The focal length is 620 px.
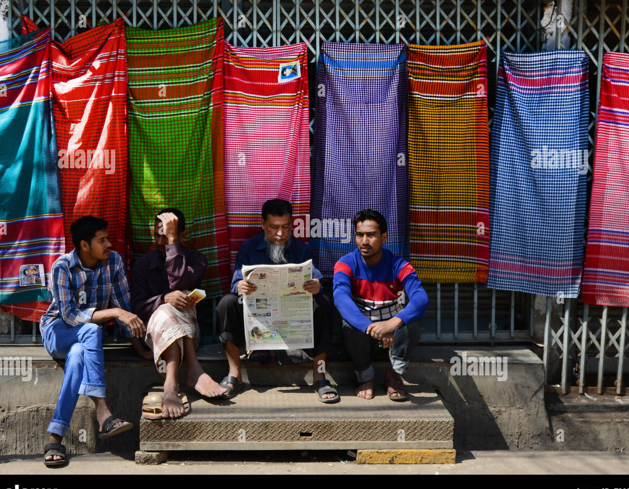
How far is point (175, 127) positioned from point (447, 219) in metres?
2.27

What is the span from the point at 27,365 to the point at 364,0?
3856 millimetres

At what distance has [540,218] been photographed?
15.9 ft

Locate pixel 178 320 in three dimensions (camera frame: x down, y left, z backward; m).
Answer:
(0.54, 0.96, -4.37)

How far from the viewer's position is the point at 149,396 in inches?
164

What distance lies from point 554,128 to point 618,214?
0.85 metres

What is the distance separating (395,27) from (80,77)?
8.20 ft

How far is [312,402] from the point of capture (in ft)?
14.2

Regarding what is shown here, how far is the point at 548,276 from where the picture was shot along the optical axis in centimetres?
486

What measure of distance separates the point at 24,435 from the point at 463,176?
3949 millimetres

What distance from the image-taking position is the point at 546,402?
493 centimetres

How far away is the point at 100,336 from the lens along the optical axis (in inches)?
171

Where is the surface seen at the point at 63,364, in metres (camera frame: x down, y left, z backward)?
(0.90, 1.87, -4.65)

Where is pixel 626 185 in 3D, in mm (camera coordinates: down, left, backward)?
(-463, -2453, -4852)

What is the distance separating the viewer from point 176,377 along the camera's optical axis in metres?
4.27

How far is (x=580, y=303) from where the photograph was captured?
5111 millimetres

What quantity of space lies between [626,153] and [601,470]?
2.40m

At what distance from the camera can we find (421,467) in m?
4.01
